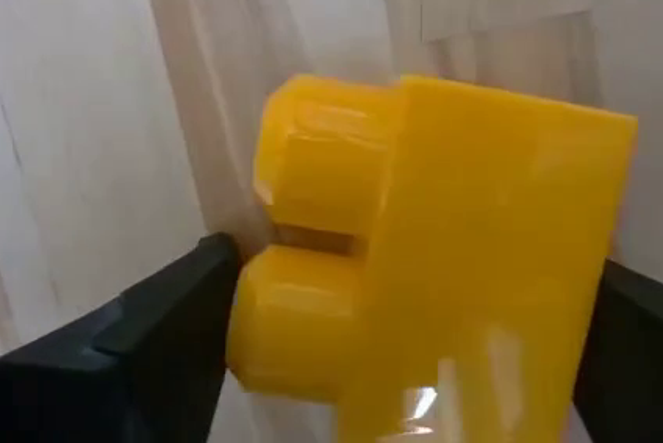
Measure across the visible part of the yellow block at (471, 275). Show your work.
Real size ≈ 6.1 cm
Endpoints: (273, 239), (594, 298)
Size in pixels = √((594 - 273)² + (298 - 239)²) = 326 px
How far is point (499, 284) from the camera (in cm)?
7.6
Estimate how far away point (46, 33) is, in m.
0.098
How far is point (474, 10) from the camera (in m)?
0.105
